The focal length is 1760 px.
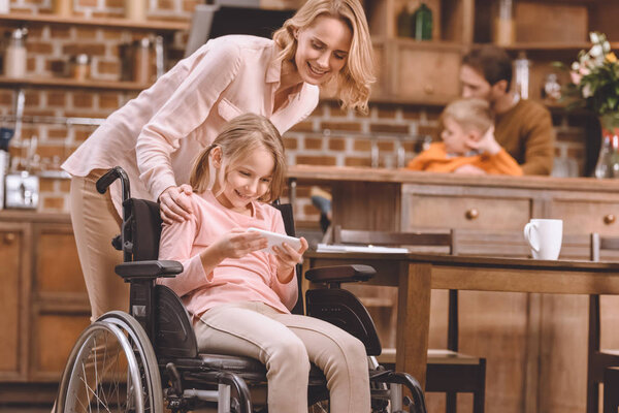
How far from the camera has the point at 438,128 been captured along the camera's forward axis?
26.0ft

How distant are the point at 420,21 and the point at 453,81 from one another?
360 millimetres

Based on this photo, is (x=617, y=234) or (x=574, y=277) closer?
(x=574, y=277)

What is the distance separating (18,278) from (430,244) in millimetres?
2460

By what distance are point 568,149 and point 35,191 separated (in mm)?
3126

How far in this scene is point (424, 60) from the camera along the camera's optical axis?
8.79m

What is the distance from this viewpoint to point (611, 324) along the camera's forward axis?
6.61 metres

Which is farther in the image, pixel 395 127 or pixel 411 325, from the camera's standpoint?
pixel 395 127

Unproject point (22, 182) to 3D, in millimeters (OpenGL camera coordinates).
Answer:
(-1263, 107, -7725)

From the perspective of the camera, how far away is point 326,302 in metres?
3.92

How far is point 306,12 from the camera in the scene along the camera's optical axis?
13.4ft

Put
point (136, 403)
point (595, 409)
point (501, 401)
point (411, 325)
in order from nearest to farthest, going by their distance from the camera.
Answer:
1. point (136, 403)
2. point (411, 325)
3. point (595, 409)
4. point (501, 401)

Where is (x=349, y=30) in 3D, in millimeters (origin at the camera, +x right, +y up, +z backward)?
(92, 407, -4065)

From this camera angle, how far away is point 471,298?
21.5 ft

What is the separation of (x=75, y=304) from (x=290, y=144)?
184 cm

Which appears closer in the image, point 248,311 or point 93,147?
point 248,311

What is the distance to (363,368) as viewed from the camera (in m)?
3.38

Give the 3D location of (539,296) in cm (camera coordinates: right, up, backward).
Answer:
(85, -34, -654)

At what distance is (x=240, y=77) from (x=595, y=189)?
10.3ft

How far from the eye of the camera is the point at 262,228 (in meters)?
3.97

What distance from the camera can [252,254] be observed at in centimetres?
390

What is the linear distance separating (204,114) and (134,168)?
1.04ft

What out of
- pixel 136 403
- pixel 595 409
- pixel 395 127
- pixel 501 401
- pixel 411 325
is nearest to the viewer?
pixel 136 403
